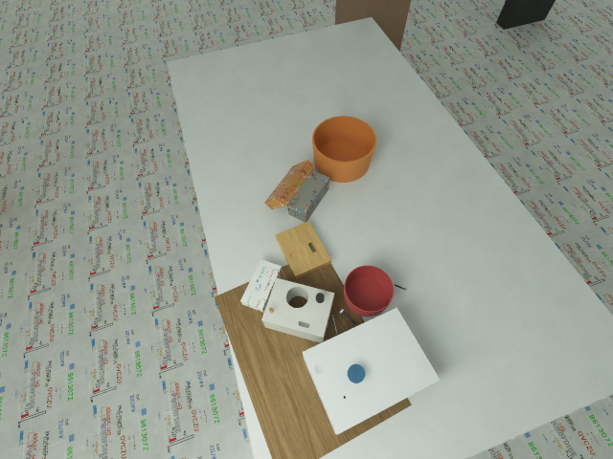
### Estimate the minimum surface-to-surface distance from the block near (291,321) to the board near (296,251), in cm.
roughly 3 centimeters

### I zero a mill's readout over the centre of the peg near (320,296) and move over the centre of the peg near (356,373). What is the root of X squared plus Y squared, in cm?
roughly 16 centimeters

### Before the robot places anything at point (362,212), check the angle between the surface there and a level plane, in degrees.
roughly 0°

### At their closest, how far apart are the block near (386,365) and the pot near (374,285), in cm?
roughly 1 centimeter

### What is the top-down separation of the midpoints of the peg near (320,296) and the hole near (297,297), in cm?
roughly 5 centimeters

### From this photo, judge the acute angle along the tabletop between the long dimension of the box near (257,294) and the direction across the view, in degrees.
roughly 69°

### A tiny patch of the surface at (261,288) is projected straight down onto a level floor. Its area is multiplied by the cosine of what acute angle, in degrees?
roughly 0°

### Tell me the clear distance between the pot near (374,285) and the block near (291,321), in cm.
roughly 2 centimeters

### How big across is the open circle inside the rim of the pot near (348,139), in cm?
roughly 16 centimeters

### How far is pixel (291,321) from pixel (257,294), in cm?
roughly 11 centimeters

